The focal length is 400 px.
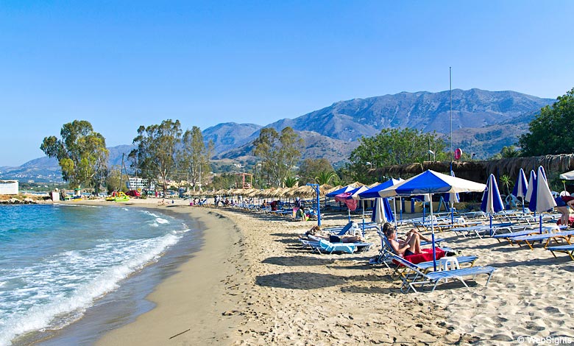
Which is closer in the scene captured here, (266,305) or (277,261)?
(266,305)

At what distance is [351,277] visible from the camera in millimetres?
7543

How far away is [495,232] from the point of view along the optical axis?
11.6 m

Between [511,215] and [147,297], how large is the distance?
45.9 feet

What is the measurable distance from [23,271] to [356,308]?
10.3 meters

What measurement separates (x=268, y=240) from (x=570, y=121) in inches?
1004

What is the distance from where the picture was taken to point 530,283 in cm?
604

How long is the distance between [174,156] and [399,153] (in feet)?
148

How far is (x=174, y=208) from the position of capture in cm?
5016

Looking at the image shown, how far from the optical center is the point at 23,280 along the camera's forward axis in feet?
33.2

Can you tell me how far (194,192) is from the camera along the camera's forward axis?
63656 mm

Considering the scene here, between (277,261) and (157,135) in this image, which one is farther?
(157,135)

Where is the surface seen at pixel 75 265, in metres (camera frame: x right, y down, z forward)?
(-6.29, 2.74, 11.93)

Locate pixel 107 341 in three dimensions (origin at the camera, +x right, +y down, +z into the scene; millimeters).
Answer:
(-2469, 2317, 5531)

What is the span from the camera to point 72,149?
71375 mm

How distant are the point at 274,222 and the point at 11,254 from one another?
38.7 ft

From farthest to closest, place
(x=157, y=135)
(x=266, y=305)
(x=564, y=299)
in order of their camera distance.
(x=157, y=135) → (x=266, y=305) → (x=564, y=299)

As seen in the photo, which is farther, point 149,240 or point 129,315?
point 149,240

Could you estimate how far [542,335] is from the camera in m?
4.07

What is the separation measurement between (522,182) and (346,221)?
859cm

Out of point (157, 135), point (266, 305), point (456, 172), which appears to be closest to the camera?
point (266, 305)

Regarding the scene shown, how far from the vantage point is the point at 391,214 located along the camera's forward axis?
11625mm

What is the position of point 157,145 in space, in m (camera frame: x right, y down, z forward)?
(-22.85, -4.85, 70.62)
